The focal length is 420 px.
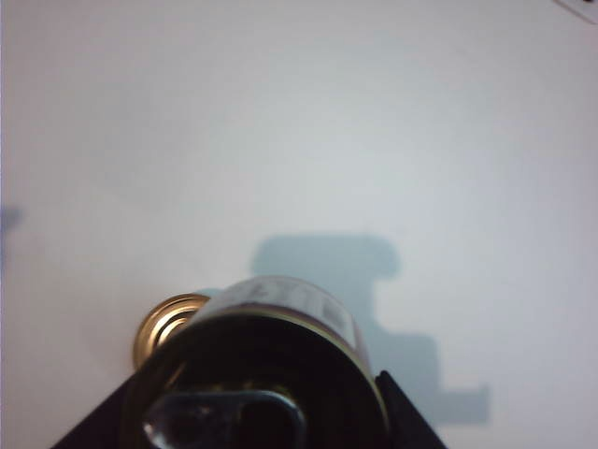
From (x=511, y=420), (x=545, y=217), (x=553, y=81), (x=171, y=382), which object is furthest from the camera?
(x=553, y=81)

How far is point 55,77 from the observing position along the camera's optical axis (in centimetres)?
30.4

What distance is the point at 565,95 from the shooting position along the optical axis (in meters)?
0.293

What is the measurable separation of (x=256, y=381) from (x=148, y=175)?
0.740ft

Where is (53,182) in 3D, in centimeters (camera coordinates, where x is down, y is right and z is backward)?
(-2.6, -16.4, -28.0)

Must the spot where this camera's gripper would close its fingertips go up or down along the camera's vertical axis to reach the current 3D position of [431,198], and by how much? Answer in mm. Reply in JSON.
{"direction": "up", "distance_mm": 53}

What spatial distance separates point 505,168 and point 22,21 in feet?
1.197

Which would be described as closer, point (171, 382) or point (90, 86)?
point (171, 382)

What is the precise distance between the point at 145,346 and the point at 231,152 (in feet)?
0.431

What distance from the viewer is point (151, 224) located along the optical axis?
27.1 cm

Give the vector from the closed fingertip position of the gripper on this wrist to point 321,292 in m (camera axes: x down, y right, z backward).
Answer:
(0.004, 0.019, -0.155)

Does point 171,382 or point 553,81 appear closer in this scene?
point 171,382

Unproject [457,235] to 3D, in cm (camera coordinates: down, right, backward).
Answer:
(0.8, 9.6, -26.6)

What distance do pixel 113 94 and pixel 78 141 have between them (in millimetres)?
41

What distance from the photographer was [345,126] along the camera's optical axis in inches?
11.38

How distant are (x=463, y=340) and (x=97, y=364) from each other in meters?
0.213

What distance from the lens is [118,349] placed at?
0.250 meters

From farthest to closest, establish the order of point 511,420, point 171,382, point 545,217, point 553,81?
point 553,81 → point 545,217 → point 511,420 → point 171,382

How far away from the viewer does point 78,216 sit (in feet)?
0.897

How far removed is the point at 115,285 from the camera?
260 millimetres

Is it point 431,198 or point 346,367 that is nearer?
point 346,367

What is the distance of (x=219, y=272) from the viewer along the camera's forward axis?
26.2 cm

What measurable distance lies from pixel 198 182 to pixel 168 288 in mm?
70

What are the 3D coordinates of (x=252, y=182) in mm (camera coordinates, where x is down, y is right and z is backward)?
(-26, -34, -278)

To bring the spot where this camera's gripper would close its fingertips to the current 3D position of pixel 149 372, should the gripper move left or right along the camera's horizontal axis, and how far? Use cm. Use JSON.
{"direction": "left", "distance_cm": 2.2}

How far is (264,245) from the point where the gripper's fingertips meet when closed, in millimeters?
173

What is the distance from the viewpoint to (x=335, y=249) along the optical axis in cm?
26.5
